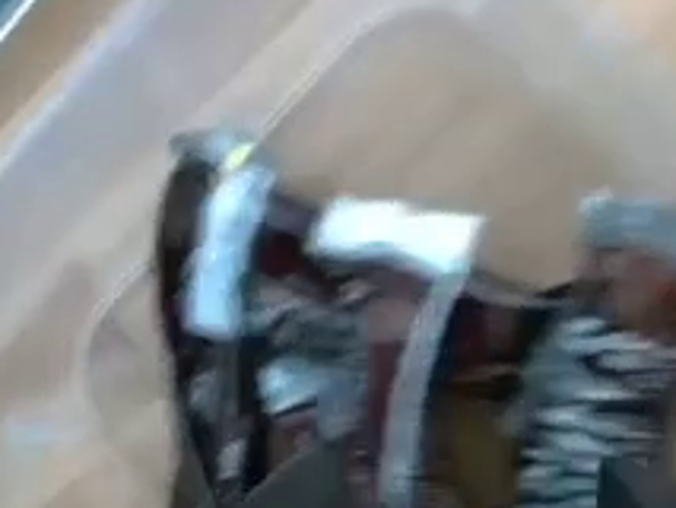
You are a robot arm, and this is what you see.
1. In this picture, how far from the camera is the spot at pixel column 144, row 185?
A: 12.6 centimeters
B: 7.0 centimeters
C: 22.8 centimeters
C
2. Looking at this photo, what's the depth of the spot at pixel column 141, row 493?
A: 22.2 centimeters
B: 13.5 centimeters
A
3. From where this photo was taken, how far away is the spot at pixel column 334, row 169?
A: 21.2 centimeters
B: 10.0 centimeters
A
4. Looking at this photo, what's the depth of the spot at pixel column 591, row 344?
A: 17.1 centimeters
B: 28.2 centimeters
A
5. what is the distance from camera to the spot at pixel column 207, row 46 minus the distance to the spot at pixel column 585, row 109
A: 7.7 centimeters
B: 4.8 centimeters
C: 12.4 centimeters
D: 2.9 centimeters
D
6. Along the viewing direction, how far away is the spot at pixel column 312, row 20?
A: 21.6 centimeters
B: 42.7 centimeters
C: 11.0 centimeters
A
